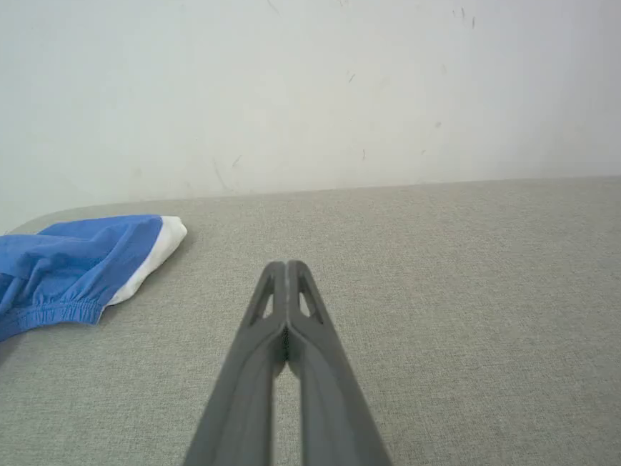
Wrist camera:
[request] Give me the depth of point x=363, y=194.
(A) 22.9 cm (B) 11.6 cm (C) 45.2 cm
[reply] (C) 45.2 cm
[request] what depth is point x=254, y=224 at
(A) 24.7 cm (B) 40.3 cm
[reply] (B) 40.3 cm
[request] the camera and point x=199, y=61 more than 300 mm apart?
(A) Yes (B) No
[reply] (A) Yes
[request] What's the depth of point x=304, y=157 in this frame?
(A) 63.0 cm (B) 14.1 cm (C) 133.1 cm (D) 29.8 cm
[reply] (A) 63.0 cm
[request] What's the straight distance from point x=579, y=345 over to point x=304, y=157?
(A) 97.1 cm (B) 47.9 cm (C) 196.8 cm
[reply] (B) 47.9 cm
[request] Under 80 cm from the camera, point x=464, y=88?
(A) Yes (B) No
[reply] (A) Yes
